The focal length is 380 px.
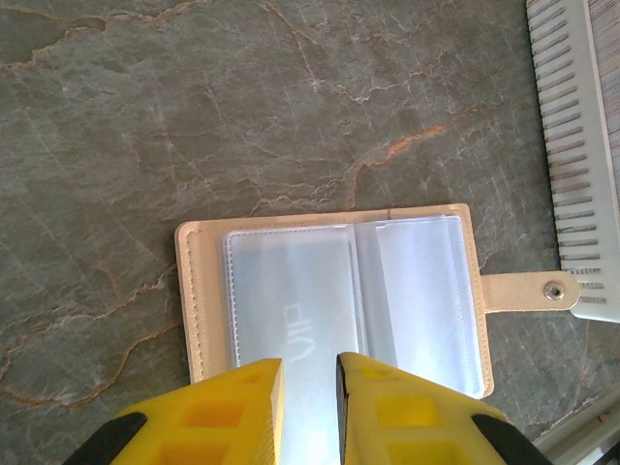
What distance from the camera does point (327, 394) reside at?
0.144m

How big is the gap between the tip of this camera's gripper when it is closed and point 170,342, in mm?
54

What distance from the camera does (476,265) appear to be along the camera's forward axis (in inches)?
8.11

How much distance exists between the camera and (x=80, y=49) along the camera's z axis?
0.119 meters

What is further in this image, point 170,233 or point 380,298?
point 380,298

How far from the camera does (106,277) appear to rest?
116mm

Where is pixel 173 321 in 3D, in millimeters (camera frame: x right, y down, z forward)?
(-43, 29, 125)

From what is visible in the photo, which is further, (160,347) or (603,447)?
(603,447)

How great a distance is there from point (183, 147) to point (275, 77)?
2.07 inches

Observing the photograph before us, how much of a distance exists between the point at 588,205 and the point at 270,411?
0.883 ft

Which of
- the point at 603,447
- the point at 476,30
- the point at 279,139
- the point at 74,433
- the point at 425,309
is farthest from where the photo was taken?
the point at 603,447

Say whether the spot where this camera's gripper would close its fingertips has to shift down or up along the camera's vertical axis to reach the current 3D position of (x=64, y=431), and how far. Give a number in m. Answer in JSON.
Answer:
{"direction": "down", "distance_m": 0.021}

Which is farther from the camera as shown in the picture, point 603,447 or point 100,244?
point 603,447

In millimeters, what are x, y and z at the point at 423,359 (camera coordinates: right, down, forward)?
(55, 58, 175)

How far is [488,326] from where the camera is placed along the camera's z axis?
0.218 meters

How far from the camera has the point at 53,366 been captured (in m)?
0.106

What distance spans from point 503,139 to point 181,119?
0.694 feet

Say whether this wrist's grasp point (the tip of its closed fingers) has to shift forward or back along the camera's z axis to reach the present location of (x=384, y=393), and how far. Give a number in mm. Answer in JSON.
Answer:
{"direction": "back", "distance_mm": 24}

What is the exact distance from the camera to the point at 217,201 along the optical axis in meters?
0.139

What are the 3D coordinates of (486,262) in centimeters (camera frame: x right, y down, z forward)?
(10.7, 1.7, 22.5)

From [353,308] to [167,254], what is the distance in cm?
7.4

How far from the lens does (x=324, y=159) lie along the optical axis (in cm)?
16.7

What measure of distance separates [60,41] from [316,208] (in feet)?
0.342

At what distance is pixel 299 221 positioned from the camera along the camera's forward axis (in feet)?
0.491

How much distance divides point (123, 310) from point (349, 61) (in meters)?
0.147

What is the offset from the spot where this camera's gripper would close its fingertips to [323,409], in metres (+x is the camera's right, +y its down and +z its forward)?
(0.005, 0.031, 0.049)

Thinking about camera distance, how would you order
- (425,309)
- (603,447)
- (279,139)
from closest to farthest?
(279,139)
(425,309)
(603,447)
